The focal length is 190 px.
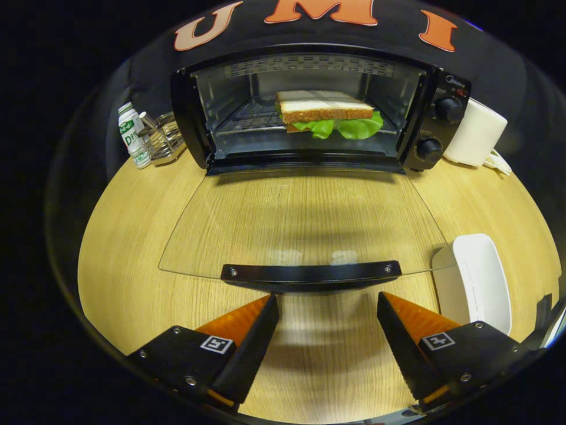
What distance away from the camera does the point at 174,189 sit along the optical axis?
0.277 m

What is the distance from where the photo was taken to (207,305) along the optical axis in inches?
6.14

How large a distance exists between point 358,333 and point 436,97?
0.285m

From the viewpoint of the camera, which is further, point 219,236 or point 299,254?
point 219,236

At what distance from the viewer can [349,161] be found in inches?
8.85

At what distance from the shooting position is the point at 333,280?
11.2 cm

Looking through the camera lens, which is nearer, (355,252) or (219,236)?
(355,252)

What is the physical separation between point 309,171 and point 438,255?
0.668 ft

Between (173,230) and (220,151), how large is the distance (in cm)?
13.2

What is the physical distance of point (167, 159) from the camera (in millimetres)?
311

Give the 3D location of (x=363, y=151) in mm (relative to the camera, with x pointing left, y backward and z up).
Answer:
(-102, -228, 95)

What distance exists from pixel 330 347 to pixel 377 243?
0.413ft

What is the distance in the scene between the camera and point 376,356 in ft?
0.339

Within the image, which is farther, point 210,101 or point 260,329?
point 210,101

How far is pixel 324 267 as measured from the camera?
11.9 centimetres

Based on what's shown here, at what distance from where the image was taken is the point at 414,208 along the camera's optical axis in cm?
20.2

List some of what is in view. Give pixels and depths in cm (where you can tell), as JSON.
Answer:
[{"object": "white tray", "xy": [479, 283], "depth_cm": 9.1}, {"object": "small white bottle", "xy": [132, 135]}, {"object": "wire rack", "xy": [164, 139]}, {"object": "white cylindrical container", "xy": [477, 140], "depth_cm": 18.5}, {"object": "light wood-grain worktop", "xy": [136, 248]}, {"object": "black cloth wall", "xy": [496, 59]}]

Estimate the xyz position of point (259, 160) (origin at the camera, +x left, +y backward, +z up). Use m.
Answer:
(0.032, -0.236, 0.075)
